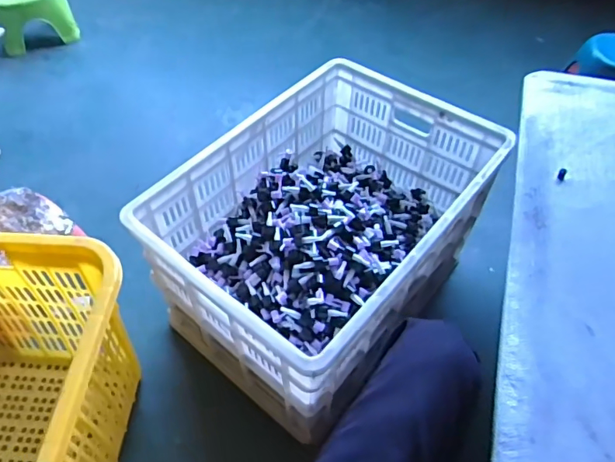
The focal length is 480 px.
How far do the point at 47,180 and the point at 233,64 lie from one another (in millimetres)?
925

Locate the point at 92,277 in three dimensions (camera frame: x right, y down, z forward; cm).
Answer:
(-40.6, 8.7, 88.1)

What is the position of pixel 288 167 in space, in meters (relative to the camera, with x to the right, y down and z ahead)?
(-0.050, -0.161, 1.224)

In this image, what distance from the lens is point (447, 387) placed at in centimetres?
60.7

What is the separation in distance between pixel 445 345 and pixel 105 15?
2.382m

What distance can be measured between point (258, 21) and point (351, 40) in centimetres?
52.7

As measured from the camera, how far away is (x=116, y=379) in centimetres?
88.7

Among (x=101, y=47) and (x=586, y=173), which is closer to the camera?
(x=586, y=173)

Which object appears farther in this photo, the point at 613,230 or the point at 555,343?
the point at 613,230

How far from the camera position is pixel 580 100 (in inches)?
47.09

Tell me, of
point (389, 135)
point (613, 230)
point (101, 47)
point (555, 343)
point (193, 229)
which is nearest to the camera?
point (555, 343)

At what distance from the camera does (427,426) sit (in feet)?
1.858

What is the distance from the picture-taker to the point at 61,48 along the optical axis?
2075 millimetres

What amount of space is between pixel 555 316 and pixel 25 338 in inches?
43.35

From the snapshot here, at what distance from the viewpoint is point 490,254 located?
1400 millimetres

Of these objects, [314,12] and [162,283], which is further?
[314,12]

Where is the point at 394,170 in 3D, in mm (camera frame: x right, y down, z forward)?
(240, -167, 1355)

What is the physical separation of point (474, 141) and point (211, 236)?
0.649 m

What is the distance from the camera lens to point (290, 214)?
106.7 centimetres

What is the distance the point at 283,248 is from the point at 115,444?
1.723ft

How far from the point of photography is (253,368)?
905 millimetres

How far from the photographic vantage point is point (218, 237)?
1.112 metres

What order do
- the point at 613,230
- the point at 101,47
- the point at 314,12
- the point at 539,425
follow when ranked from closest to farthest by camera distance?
the point at 539,425
the point at 613,230
the point at 101,47
the point at 314,12
